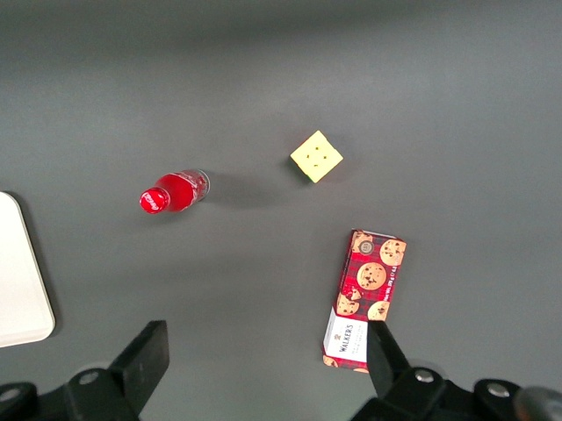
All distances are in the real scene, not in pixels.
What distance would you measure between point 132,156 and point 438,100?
50.3 centimetres

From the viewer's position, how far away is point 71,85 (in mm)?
522

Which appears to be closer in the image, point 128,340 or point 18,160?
point 18,160

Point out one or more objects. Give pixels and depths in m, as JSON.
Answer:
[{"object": "round red cap", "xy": [154, 200], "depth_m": 0.375}]

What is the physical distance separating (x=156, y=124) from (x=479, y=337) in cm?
68.1

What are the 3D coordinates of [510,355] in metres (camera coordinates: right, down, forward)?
(0.423, 0.272, 0.628)

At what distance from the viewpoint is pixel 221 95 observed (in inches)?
20.92

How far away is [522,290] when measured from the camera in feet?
1.987

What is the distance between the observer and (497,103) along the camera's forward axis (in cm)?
54.6

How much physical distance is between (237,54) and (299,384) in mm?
585

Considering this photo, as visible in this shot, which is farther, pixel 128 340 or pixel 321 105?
pixel 128 340

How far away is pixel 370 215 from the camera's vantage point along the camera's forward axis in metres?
0.573

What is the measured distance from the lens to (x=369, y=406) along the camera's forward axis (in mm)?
78

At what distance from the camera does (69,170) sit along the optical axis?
546 mm

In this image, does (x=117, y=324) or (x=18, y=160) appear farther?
(x=117, y=324)

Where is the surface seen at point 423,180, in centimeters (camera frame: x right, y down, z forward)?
(23.2, -5.1, 56.5)

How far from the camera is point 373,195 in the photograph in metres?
0.567

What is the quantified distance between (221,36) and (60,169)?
1.104ft
